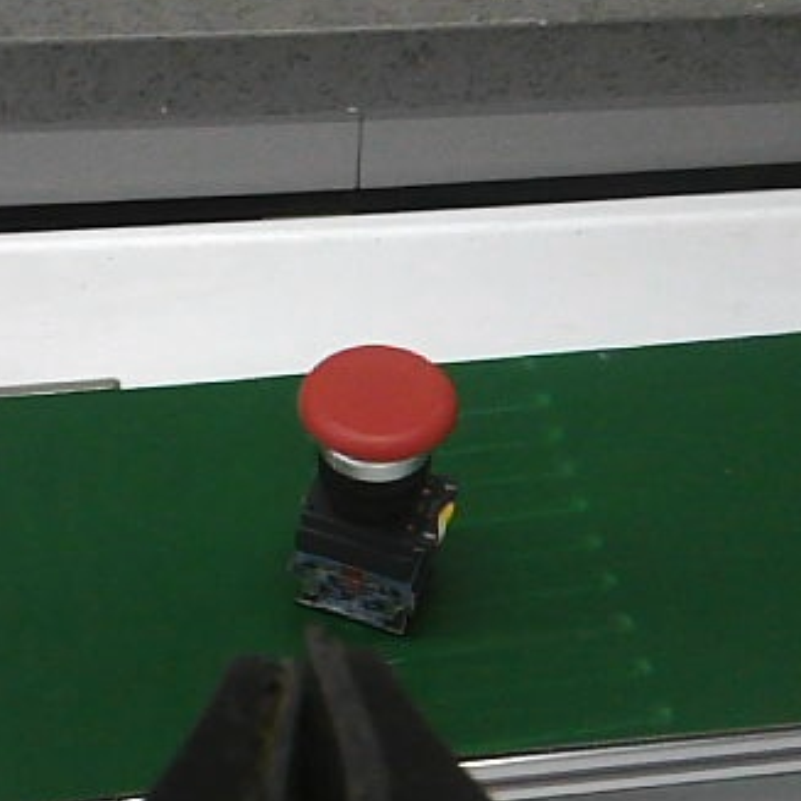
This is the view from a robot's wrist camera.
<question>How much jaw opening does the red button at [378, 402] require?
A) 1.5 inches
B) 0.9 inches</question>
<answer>A) 1.5 inches</answer>
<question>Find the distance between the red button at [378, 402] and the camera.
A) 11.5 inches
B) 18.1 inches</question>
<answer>A) 11.5 inches</answer>
